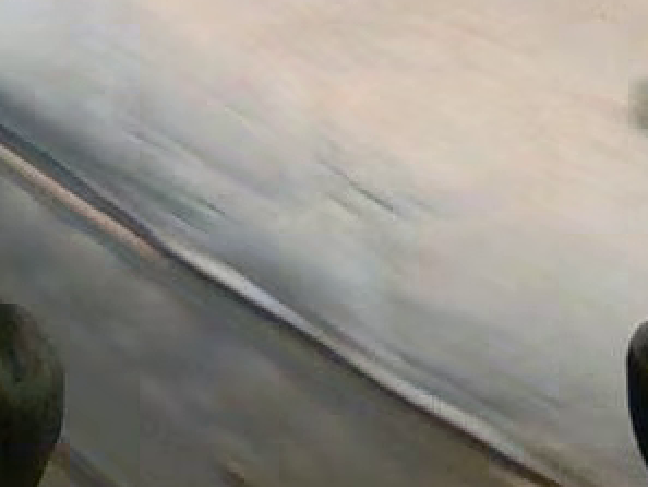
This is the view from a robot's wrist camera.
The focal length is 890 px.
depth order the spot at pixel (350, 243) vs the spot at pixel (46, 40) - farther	the spot at pixel (46, 40)
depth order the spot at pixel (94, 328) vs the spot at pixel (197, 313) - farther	the spot at pixel (94, 328)
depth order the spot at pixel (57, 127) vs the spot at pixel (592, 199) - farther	the spot at pixel (57, 127)
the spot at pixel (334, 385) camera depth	17.1 inches
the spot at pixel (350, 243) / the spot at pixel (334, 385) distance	2.8 inches
